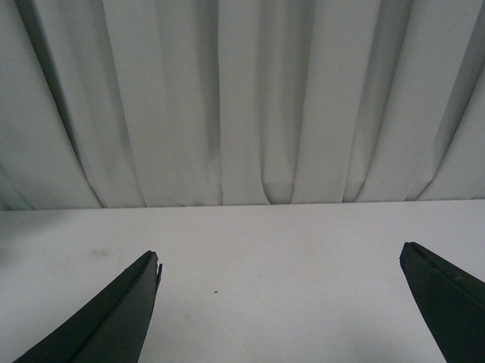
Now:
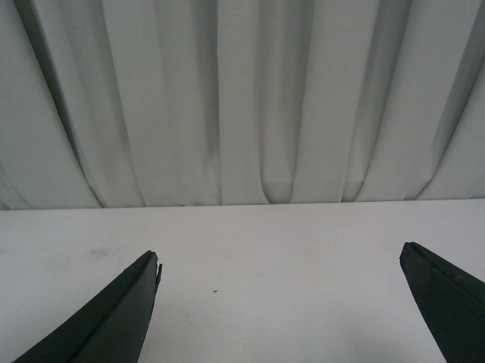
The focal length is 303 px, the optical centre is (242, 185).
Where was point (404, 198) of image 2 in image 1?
[405, 199]
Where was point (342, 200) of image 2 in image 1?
[343, 200]
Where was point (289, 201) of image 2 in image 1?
[290, 201]
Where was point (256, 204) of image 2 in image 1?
[257, 204]
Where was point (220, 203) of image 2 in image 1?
[221, 203]
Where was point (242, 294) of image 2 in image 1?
[243, 295]
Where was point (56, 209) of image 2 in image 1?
[56, 209]
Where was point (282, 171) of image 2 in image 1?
[283, 171]
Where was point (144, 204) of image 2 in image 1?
[145, 204]
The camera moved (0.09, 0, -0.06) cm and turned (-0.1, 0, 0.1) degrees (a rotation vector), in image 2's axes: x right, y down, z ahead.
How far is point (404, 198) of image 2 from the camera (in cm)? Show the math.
Same point in image 1: (405, 199)
Lens distortion: small
Corrected for the turn = (405, 199) rotated by (0.1, 0, -0.1) degrees = (405, 198)
Parallax in x = 405 − 404 = 1 px, too small to triangulate
Depth by eye ≈ 59.0 cm
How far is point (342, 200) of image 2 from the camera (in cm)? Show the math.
Same point in image 1: (343, 200)
Lens distortion: small
Corrected for the turn = (343, 200) rotated by (0.1, 0, -0.1) degrees = (343, 199)
Parallax in x = 343 − 342 = 1 px, too small to triangulate
Depth by eye ≈ 58.7 cm
